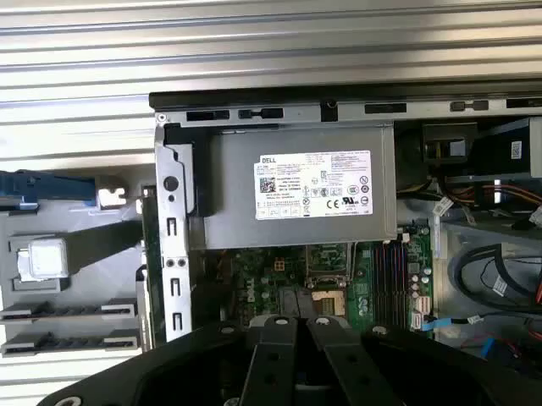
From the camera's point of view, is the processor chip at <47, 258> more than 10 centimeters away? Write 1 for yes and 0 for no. 1
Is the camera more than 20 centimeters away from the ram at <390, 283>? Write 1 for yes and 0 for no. 1
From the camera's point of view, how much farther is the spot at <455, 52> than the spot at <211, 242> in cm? 15
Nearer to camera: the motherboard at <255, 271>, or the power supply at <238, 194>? power supply
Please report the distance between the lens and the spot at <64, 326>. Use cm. 37
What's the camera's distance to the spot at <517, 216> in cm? 35
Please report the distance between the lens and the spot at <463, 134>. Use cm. 22
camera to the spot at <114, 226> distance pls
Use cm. 34
